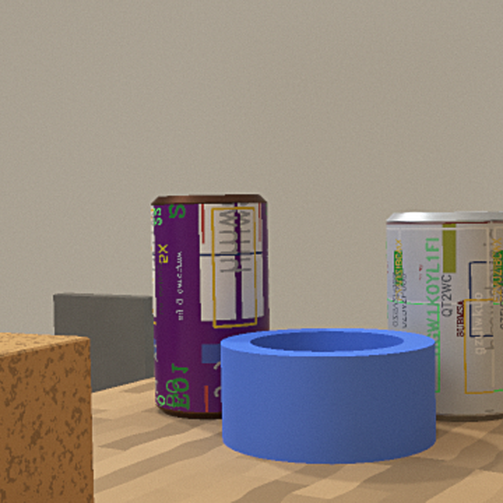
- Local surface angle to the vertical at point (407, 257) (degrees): 0 deg
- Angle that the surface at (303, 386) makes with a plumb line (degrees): 0 deg
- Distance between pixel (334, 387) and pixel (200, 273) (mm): 122 millimeters
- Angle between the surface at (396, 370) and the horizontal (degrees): 90 deg
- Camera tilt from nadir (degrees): 88 deg
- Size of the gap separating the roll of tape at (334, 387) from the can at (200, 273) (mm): 10 millimeters
